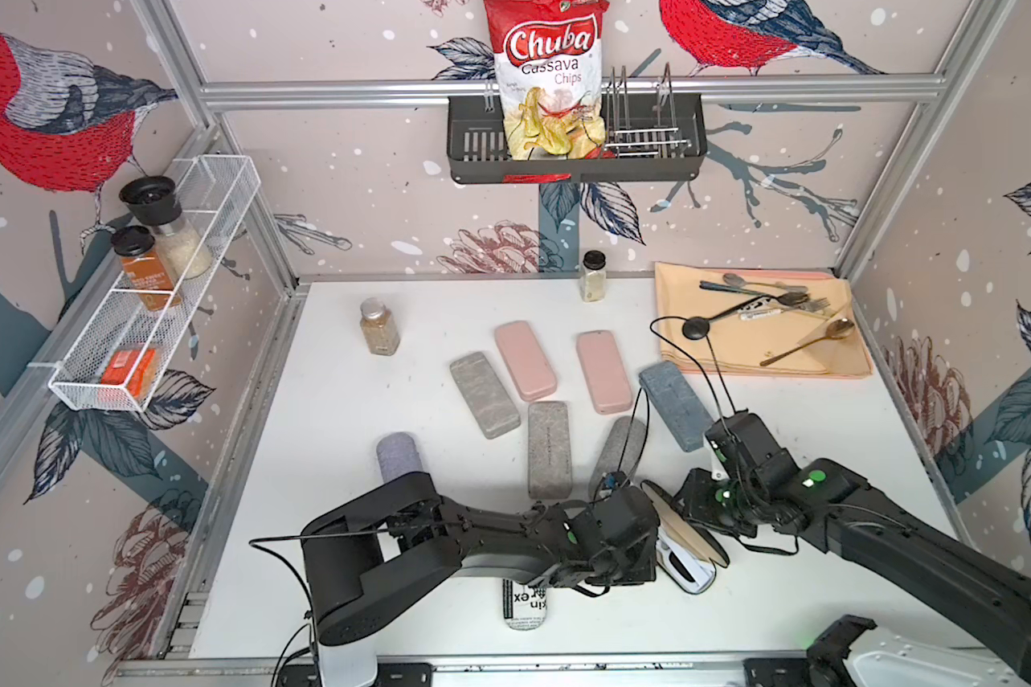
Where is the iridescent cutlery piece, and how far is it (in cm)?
(703, 282), 121.6 cm
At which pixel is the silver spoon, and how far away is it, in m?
(733, 277), 1.214 m
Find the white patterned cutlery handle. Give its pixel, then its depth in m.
(760, 308), 1.164 m
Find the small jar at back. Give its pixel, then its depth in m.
(595, 281), 1.148 m
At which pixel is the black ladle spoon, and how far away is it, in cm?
(696, 327), 113.4 cm
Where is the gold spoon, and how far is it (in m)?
(841, 326), 1.115 m
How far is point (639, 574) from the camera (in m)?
0.757
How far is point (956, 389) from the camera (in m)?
0.956
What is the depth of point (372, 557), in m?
0.485
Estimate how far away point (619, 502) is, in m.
0.680
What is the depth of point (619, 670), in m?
0.780
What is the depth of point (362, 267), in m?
1.255
